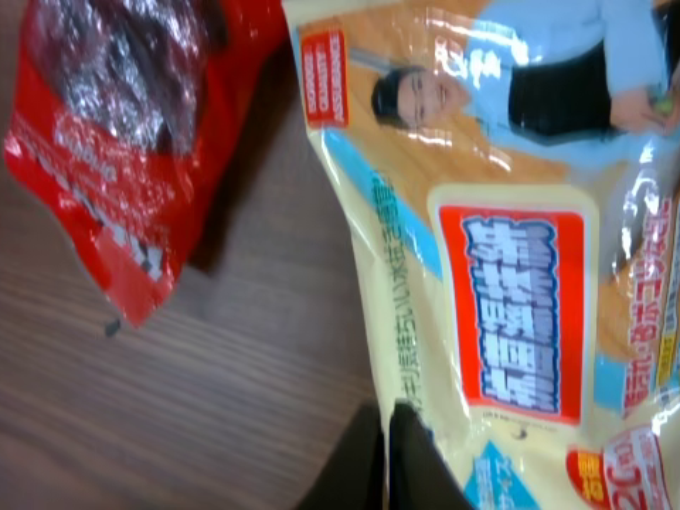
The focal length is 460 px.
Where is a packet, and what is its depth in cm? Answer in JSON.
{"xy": [139, 68], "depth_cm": 15.8}
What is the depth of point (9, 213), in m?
0.245
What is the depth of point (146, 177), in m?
0.178
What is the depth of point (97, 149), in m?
0.179
